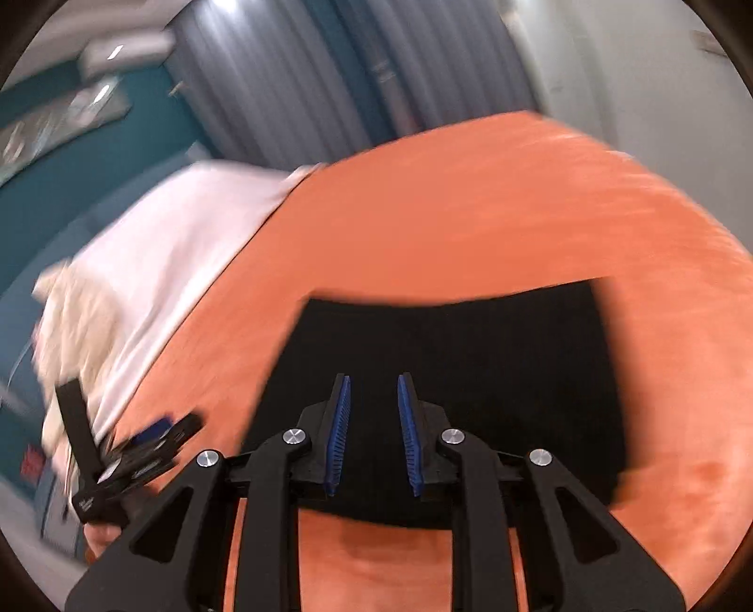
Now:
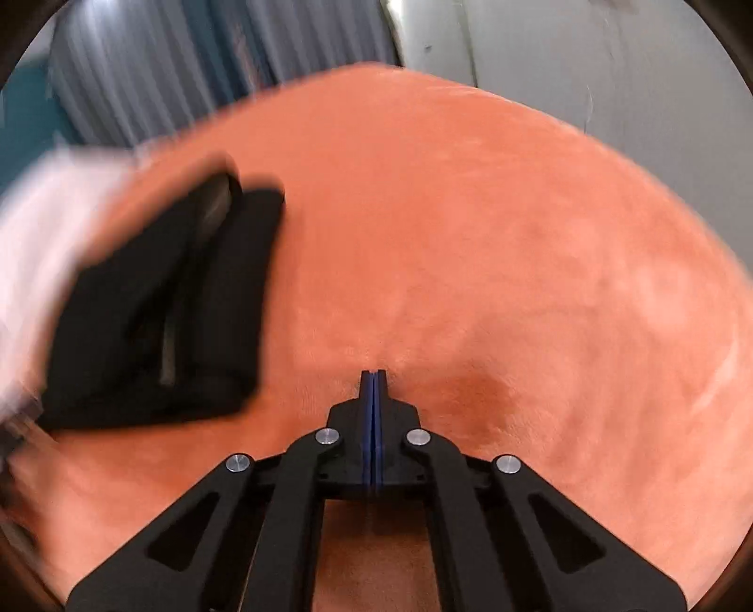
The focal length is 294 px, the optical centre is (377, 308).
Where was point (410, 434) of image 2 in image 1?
on the gripper
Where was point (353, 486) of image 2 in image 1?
on the gripper
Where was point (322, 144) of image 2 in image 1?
[582, 232]
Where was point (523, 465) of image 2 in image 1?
on the gripper
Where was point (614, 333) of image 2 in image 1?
out of view
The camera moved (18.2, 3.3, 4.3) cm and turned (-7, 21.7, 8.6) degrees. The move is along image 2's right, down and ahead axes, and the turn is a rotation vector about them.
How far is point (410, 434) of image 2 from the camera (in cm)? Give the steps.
In image 1: it moves with the camera, so can't triangulate
Depth ≈ 7.9 cm
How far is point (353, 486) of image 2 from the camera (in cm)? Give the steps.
In image 1: it moves with the camera, so can't triangulate
Depth ≈ 6.7 cm
